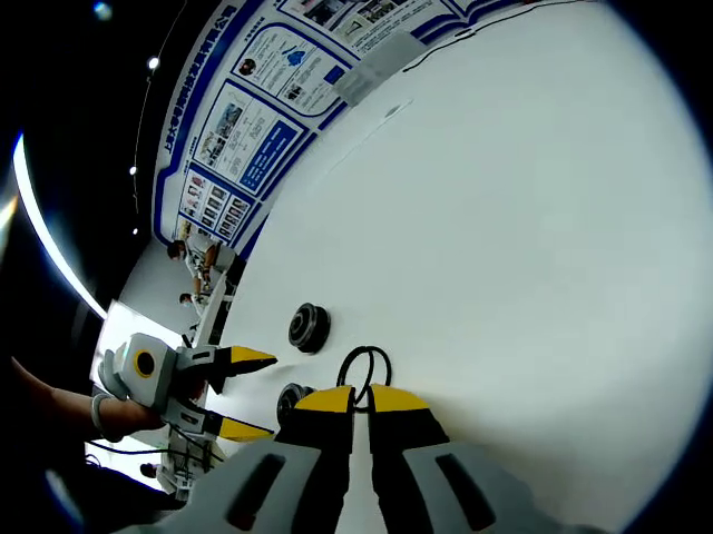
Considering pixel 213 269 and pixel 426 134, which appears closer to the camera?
pixel 426 134

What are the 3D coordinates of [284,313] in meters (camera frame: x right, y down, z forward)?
(-0.099, 0.049, 0.291)

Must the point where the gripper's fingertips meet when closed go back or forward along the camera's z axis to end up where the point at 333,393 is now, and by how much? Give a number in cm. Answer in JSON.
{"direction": "back", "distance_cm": 3.4}

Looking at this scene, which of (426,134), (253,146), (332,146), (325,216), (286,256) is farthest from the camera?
(253,146)

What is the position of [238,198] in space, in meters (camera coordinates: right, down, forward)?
(-1.590, -0.997, 2.666)

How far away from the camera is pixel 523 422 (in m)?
0.064

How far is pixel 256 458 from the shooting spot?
0.044 meters

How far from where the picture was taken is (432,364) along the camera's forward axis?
0.111m

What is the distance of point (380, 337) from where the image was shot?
5.86 inches

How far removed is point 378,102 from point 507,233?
24.76 inches

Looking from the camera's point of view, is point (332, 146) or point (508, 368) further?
point (332, 146)

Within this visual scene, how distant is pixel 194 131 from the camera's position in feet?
5.890

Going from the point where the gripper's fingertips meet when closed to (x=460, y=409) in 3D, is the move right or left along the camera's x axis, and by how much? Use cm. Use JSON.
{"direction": "right", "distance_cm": 4.1}

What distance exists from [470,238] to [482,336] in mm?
60

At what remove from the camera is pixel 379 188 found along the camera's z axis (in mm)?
252

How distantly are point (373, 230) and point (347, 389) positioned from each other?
155mm

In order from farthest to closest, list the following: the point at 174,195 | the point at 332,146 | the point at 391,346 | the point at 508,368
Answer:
the point at 174,195 → the point at 332,146 → the point at 391,346 → the point at 508,368

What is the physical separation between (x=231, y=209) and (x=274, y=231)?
2.786 metres

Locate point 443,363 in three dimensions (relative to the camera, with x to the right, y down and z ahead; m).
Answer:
(0.041, 0.044, 0.107)

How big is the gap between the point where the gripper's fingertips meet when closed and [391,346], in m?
0.026

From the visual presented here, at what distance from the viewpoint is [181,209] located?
9.059ft

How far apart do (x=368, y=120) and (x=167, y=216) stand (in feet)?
13.232

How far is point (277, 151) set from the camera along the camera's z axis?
84.64 inches

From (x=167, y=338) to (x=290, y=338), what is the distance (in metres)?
4.433

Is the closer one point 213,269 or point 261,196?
point 213,269

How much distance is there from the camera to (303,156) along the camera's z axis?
7.268 feet

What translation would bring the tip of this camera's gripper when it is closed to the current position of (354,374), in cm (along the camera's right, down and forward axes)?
(-0.8, 0.5, 2.4)
